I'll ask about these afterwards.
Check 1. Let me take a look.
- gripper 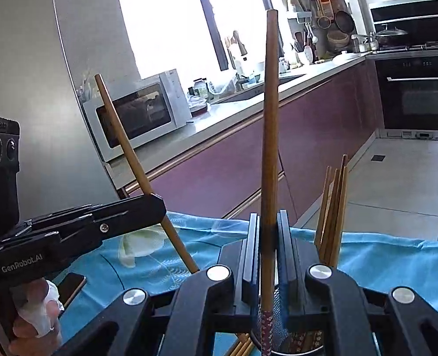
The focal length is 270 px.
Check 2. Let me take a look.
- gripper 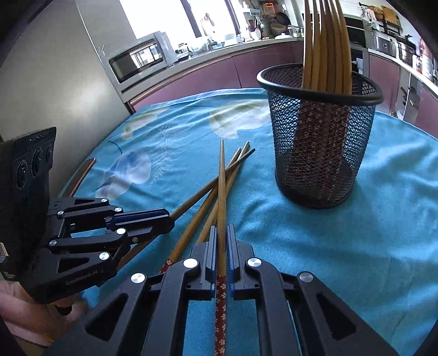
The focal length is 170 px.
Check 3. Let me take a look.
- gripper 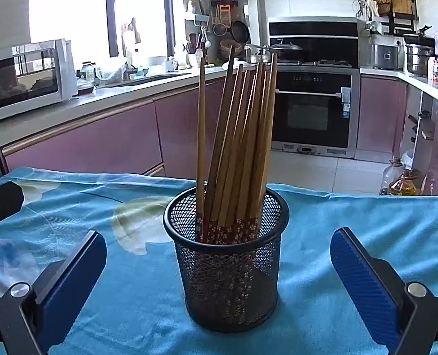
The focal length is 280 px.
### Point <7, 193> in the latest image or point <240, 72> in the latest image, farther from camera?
point <240, 72> in the latest image

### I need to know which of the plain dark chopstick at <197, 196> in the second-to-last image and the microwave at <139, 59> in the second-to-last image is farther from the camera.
microwave

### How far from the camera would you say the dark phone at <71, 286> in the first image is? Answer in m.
0.491

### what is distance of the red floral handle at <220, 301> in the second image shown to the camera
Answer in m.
0.093

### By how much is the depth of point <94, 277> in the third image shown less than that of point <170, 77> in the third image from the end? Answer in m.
0.940

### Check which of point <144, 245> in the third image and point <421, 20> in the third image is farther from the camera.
point <421, 20> in the third image

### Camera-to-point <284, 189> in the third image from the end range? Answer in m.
1.358

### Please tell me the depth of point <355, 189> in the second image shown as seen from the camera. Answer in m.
0.120

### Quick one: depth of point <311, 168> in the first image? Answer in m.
1.505

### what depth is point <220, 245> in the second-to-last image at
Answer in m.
0.107

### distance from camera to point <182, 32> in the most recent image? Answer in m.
2.210

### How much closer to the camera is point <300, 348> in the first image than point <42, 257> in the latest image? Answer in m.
0.067

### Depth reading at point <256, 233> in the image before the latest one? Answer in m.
0.129

